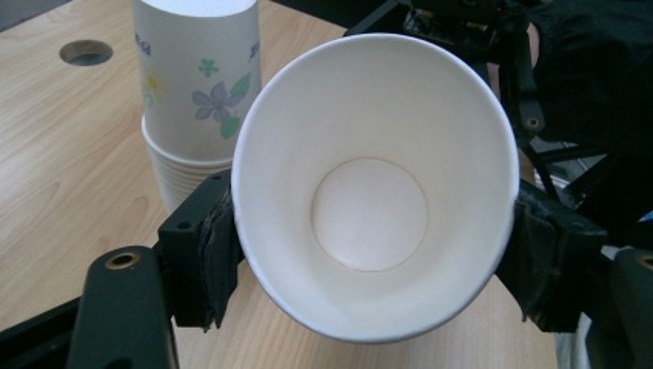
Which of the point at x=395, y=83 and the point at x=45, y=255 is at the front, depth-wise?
the point at x=395, y=83

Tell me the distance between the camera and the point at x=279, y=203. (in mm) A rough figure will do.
105 millimetres

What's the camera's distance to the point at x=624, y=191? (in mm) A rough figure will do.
395 millimetres

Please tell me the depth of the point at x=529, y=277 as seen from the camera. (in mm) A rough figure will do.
78 millimetres

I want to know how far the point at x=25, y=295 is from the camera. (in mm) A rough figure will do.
209 millimetres

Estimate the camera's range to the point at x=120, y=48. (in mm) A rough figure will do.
374 millimetres

